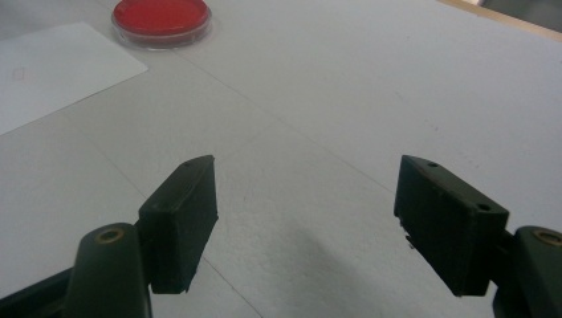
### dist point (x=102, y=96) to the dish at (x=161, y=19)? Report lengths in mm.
86

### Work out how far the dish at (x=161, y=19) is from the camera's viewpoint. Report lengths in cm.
23.1

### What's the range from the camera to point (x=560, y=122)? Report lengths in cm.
20.9

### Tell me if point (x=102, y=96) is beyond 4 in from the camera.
yes

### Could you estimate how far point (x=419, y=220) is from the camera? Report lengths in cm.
8.6

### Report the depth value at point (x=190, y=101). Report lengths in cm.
19.1

